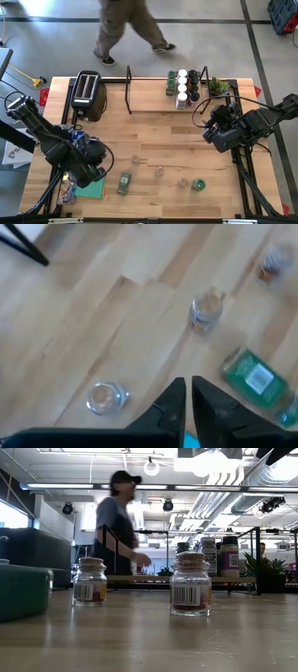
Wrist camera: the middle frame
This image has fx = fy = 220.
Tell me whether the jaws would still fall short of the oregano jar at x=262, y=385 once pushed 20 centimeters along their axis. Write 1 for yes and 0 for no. 0
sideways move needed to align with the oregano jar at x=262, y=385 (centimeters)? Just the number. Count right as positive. 11
